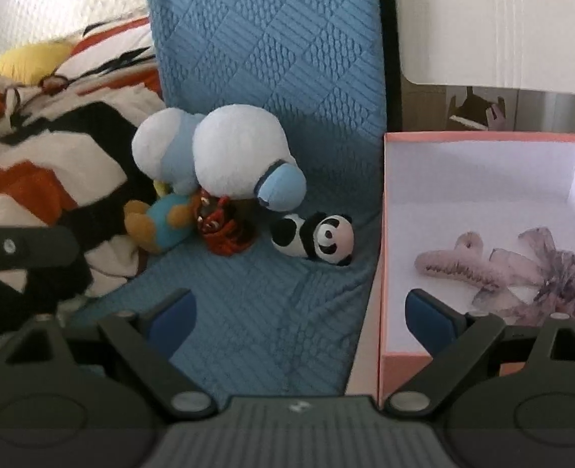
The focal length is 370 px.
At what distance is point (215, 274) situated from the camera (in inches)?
19.26

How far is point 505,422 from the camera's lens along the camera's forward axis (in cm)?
4.7

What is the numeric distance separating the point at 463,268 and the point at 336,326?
0.516 feet

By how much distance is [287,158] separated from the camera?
473 mm

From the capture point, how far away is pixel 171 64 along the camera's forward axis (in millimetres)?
521

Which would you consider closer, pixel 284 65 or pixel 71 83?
pixel 284 65

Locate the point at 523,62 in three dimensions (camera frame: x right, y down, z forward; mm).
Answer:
(303, -216, 366)

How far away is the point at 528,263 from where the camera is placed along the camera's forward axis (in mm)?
384

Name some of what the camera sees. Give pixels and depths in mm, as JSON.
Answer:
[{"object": "blue quilted mat", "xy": [275, 296], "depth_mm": 441}, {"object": "yellow cushion", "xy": [29, 60], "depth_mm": 1122}, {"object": "pink box", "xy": [438, 204], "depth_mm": 509}, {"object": "little panda", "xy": [320, 241], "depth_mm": 441}]

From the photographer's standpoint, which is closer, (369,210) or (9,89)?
(369,210)

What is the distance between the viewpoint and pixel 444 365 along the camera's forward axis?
6.9cm

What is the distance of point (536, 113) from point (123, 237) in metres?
1.161

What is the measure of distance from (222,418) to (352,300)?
37.6 centimetres

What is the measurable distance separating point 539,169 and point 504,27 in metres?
0.209

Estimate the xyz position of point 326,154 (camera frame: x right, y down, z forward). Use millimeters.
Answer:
(56, -113, 515)

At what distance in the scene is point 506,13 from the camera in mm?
339

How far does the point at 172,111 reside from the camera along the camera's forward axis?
48.6cm

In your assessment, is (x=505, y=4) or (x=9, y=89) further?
(x=9, y=89)
